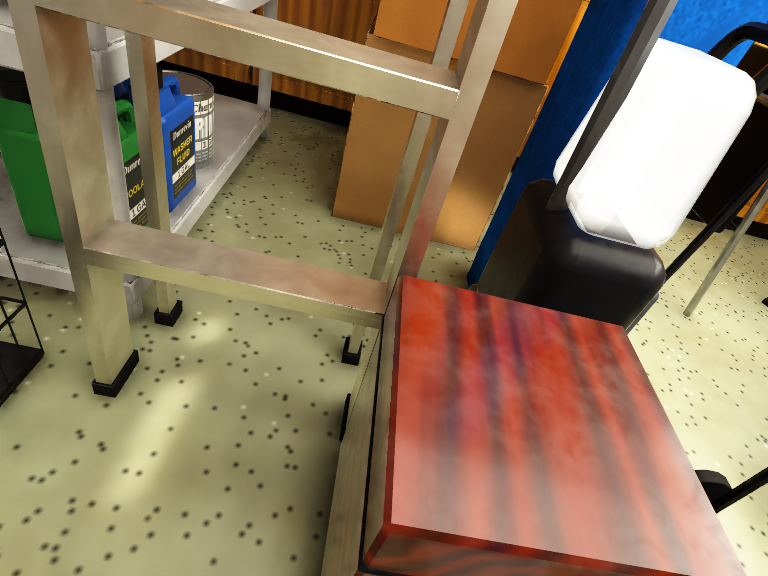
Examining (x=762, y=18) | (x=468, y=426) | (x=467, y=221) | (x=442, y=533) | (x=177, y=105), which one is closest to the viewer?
(x=442, y=533)

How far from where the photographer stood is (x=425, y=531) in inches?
12.76

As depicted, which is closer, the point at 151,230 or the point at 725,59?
the point at 151,230

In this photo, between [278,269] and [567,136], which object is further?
[567,136]

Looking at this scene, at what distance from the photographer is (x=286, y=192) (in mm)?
1391

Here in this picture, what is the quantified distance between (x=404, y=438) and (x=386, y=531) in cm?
7.4

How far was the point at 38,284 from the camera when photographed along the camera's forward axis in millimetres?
902

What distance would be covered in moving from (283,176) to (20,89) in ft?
2.645

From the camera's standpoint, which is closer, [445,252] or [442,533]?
[442,533]

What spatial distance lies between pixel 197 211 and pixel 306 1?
934mm

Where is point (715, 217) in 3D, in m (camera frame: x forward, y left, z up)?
(1.179, -0.864, 0.184)

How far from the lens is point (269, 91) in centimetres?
154.1

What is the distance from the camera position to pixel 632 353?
53.9 cm

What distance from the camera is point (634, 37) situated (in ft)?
1.906

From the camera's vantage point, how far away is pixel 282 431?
791 millimetres

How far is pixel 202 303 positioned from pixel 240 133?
2.181ft

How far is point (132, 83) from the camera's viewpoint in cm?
60.0

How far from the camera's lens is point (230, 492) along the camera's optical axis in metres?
0.695

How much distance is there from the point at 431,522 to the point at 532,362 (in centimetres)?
21.9

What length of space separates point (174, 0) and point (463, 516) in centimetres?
52.3

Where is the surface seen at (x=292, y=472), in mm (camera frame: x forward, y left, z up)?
(741, 150, -302)

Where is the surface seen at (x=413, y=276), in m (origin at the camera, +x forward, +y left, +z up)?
(0.576, -0.038, 0.015)

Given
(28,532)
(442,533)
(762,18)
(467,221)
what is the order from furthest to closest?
(467,221) > (762,18) > (28,532) > (442,533)
